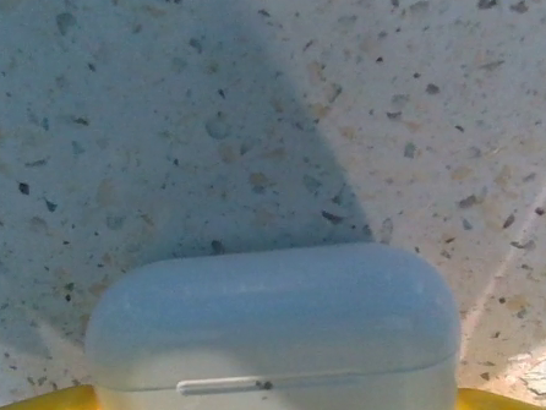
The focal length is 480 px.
the depth at the point at (x=236, y=69)? In inches, please. Tell me briefly. Approximately 3.0 inches.
How far off is the point at (x=49, y=258) from whoever took this picture? In inches, please. Tell me briefly. 3.4 inches, roughly.
The point at (x=0, y=87) is how far from the camera? In inches, please. Answer in a sentence. I'd estimate 3.1 inches.
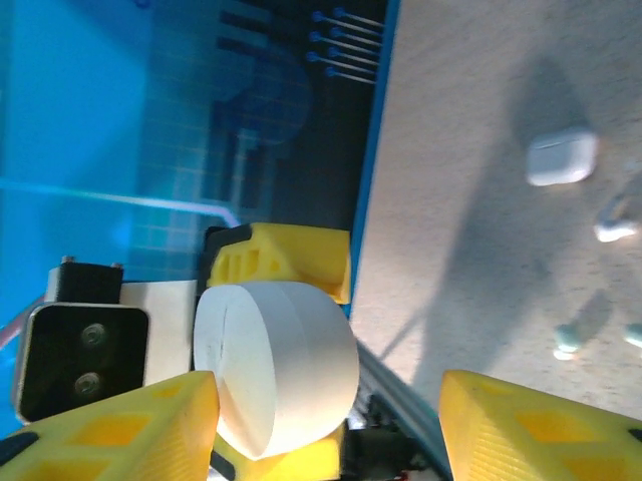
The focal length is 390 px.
the depth at the point at (x=474, y=87)? In inches, please. Tell me briefly. Approximately 18.2 inches.
How far off is the point at (x=617, y=270) from whoever took this picture? In inches, please. Tell me briefly. 11.1 inches, roughly.
The point at (x=34, y=380) is how far from the camera? In inches, please. Answer in a sentence. I'd estimate 5.3 inches.
